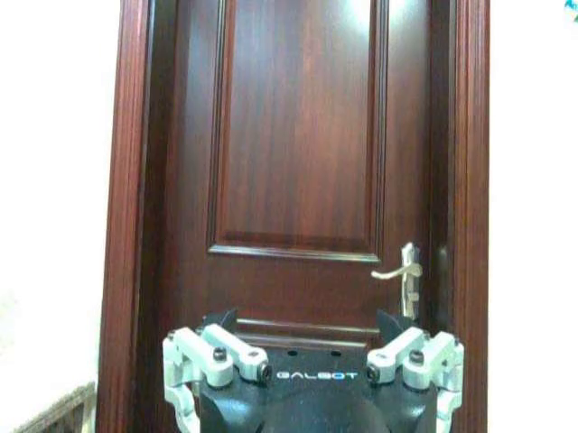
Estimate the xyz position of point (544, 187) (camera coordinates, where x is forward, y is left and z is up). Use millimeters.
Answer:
(630, -538, 52)

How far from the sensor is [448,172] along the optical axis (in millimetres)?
661

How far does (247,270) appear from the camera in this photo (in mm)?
749

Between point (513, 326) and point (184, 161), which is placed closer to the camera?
point (513, 326)

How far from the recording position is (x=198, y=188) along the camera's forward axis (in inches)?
30.15

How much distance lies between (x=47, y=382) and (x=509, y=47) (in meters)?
1.125

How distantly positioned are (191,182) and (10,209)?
0.413 meters

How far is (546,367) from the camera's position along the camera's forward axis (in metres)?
0.610

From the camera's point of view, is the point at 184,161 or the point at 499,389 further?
the point at 184,161

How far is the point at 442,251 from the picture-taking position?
26.44 inches

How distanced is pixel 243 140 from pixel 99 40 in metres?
0.385

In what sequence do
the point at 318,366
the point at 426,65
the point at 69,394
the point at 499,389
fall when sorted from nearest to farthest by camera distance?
the point at 318,366, the point at 69,394, the point at 499,389, the point at 426,65

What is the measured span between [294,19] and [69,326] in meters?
0.781

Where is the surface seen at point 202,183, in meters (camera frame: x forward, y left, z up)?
(0.766, 0.240, 0.071)

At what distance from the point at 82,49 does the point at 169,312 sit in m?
0.529

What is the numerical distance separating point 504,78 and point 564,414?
0.546 m

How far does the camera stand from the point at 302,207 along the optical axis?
0.753 metres

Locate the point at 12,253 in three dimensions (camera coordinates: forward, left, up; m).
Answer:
(0.680, 0.662, -0.059)

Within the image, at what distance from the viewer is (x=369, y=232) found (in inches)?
29.12

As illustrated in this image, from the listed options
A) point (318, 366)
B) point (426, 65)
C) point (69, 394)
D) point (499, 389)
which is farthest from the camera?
point (426, 65)

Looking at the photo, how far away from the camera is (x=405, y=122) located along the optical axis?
0.749m

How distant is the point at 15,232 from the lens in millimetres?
684
